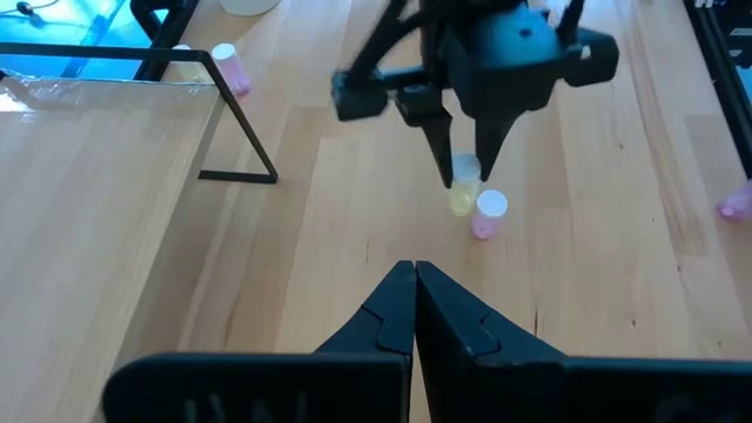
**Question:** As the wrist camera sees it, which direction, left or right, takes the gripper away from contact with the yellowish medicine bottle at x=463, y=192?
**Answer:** Left

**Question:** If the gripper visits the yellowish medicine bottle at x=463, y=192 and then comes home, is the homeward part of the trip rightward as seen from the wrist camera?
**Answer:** No

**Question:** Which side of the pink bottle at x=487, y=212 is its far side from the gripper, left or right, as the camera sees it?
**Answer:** Right

